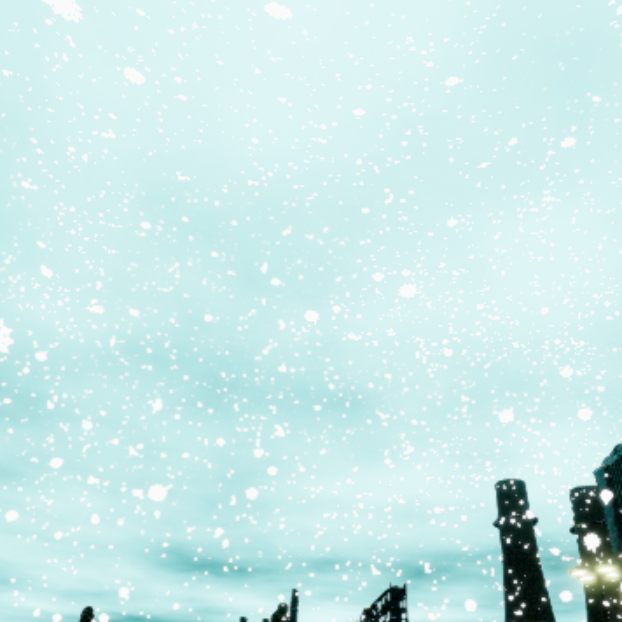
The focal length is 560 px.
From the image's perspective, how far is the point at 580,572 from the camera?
970 inches

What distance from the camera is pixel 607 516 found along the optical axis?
2600 centimetres

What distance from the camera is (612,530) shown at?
999 inches

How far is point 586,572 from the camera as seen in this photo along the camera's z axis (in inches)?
969

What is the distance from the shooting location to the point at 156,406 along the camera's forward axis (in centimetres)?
747
